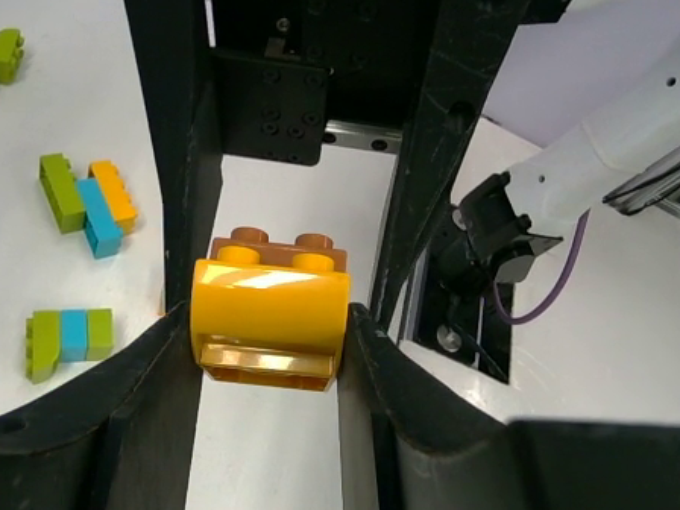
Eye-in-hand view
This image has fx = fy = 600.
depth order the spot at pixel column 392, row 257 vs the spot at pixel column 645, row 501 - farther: The spot at pixel column 392, row 257
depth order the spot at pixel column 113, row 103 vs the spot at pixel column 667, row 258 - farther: The spot at pixel column 667, row 258
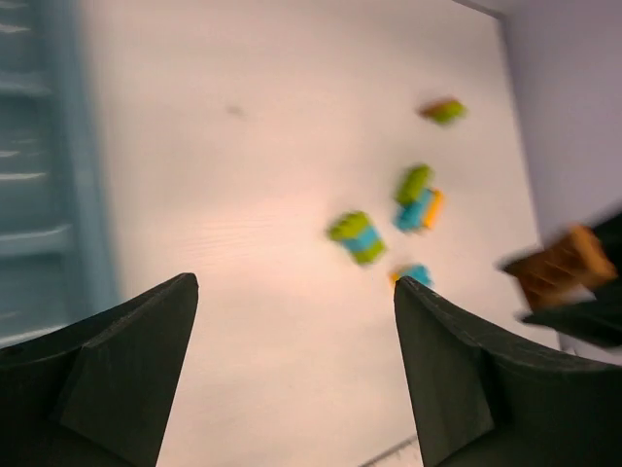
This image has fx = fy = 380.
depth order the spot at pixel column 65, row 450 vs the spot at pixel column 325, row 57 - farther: The spot at pixel column 325, row 57
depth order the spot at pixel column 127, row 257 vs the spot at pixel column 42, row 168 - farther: The spot at pixel column 127, row 257
